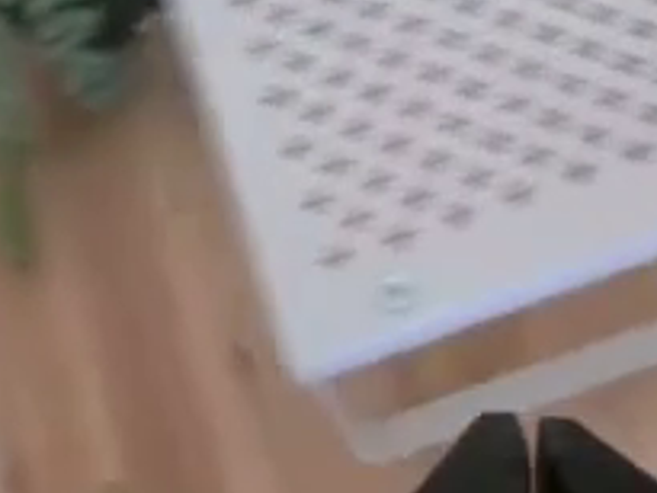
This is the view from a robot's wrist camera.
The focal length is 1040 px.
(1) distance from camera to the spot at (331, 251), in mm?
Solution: 259 mm
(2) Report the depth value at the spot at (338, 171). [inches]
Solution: 10.5 in
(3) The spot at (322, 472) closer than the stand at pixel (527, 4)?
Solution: nope
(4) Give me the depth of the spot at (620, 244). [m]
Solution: 0.249 m
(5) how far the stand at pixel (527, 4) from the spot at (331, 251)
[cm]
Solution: 8.6 cm
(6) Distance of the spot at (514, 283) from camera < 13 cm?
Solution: nope
